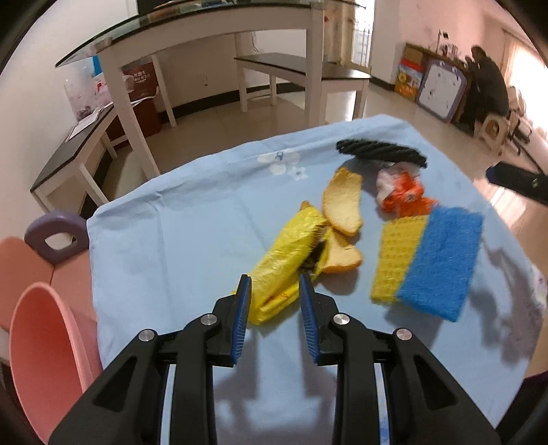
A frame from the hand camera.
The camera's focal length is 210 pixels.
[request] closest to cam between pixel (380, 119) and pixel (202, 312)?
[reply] The closer one is pixel (202, 312).
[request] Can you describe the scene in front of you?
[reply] A pale table holds a loose group of crumpled and folded cloth-like items in yellow, orange, blue and black. Dark gripper fingers reach in from the bottom of the view. Behind the table are more furniture and some people in the far right of the room.
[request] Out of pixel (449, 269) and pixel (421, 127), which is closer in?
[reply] The nearer one is pixel (449, 269).
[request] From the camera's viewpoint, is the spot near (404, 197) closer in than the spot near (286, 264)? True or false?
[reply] False.
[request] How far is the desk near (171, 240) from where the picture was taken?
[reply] The desk near (171, 240) sits about 0.178 m away.
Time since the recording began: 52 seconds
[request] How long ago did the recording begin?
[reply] The recording began 52 seconds ago.
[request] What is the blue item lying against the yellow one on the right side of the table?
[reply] A folded blue cloth
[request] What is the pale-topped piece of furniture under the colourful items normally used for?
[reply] It is a table, normally used for holding things or working on.
